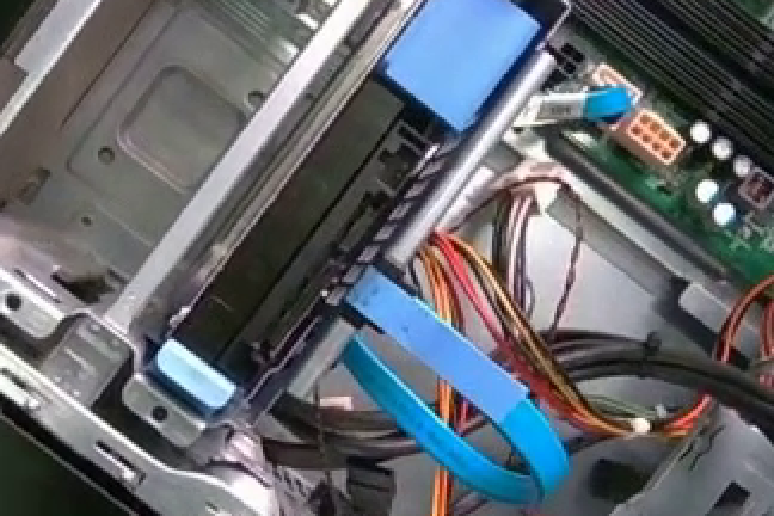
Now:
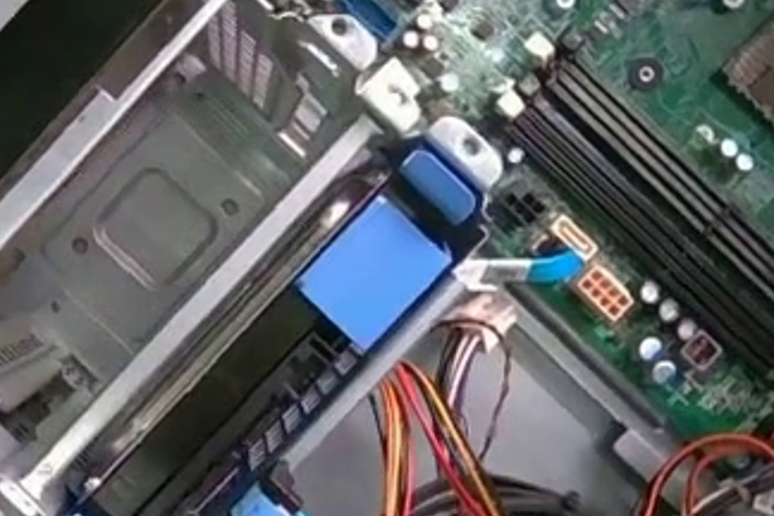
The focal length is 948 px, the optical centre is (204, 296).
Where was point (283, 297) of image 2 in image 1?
[362, 89]
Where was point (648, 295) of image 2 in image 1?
[699, 135]
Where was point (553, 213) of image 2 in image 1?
[591, 65]
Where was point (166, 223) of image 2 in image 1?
[192, 124]
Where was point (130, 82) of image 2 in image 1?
out of view
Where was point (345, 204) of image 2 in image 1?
out of view
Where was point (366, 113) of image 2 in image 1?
out of view
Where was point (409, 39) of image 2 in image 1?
out of view
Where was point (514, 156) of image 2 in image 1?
hidden
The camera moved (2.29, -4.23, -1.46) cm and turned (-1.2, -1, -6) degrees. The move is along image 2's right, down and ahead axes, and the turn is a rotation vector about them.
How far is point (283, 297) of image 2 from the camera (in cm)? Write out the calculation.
In image 1: (362, 89)
Lens distortion: small
With the camera's turn undone = (362, 89) rotated by (1.2, 1, 6) degrees = (402, 86)
Shift in y = 86 − 297 = -211 px
Pixels from centre = 86 − 296 = -210 px
Depth = (focal length × move down − pixels from centre × move ahead) / shift = (948 × (-4.23) − (-210) × (-1.46)) / (-211) = (-4010.04 − 306.6) / (-211) = -4316.64 / (-211) = 20.5 cm
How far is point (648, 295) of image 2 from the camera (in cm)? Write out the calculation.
In image 1: (699, 135)
Lens distortion: small
With the camera's turn undone = (699, 135) rotated by (1.2, 1, 6) degrees = (737, 167)
Shift in y = 167 − 295 = -128 px
Pixels from centre = 167 − 296 = -129 px
Depth = (focal length × move down − pixels from centre × move ahead) / shift = (948 × (-4.23) − (-129) × (-1.46)) / (-128) = (-4010.04 − 188.34) / (-128) = -4198.38 / (-128) = 32.8 cm
